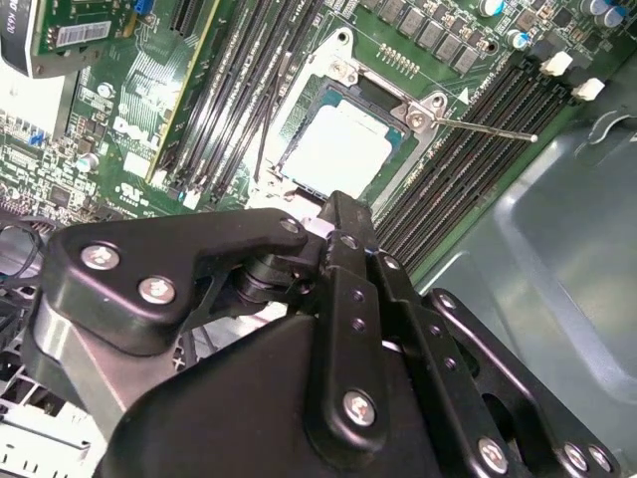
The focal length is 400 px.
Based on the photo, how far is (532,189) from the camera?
20.8 cm

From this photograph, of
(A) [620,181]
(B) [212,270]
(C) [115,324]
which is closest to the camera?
(C) [115,324]

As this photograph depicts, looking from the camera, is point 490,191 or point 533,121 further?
point 490,191

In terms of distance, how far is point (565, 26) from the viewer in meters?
0.179

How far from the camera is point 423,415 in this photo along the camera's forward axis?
7.8 cm

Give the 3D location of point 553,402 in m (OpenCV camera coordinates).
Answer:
(0.058, 0.041, 0.096)

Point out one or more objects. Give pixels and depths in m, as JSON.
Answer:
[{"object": "thin lever", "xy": [488, 129], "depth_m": 0.198}, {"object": "socket", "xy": [299, 99], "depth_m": 0.201}, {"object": "cpu", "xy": [338, 148], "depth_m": 0.207}]

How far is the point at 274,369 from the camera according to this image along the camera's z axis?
71mm

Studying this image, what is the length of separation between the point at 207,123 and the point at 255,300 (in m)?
0.131

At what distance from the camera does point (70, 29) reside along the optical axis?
5.48 inches

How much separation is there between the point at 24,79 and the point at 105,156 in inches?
2.01

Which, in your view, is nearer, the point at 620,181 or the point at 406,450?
the point at 406,450

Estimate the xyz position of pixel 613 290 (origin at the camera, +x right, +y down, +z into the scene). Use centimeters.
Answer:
(10.8, 2.0, 14.2)

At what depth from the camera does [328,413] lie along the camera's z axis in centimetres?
6.1

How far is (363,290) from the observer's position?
9.9 centimetres

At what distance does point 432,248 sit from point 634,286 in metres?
0.115

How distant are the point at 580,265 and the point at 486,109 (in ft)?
0.291

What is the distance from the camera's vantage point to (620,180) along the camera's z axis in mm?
162
